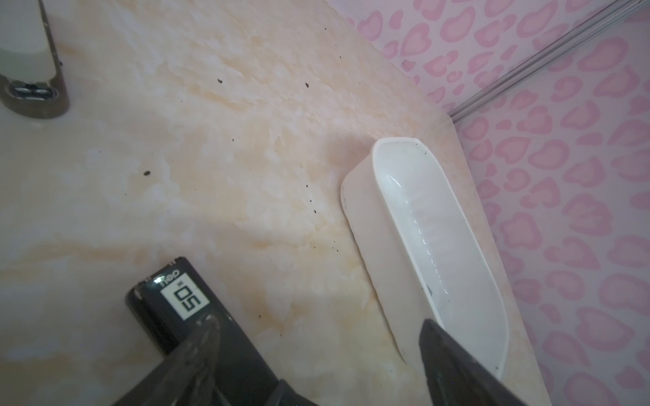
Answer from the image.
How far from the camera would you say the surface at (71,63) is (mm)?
152 mm
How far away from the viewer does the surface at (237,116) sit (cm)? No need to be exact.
22 cm
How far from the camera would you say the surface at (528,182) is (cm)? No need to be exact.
58 cm
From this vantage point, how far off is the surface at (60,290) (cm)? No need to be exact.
11 cm
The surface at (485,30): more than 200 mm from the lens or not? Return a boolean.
true
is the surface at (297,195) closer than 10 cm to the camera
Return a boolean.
false
